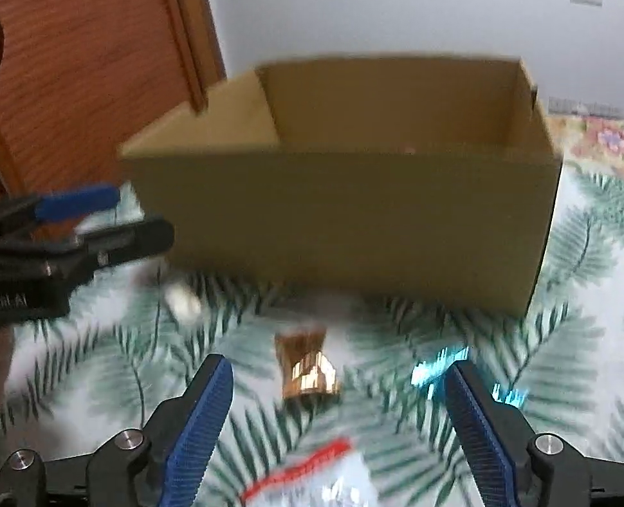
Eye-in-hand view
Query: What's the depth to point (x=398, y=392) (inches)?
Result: About 8.8 in.
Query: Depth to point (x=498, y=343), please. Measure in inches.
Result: About 9.2 in.
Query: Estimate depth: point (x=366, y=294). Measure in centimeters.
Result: About 28.5 cm.
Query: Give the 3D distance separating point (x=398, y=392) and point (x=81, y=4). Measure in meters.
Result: About 1.063 m.
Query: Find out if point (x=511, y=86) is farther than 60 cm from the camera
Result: No.
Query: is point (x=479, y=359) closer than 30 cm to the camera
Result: Yes.
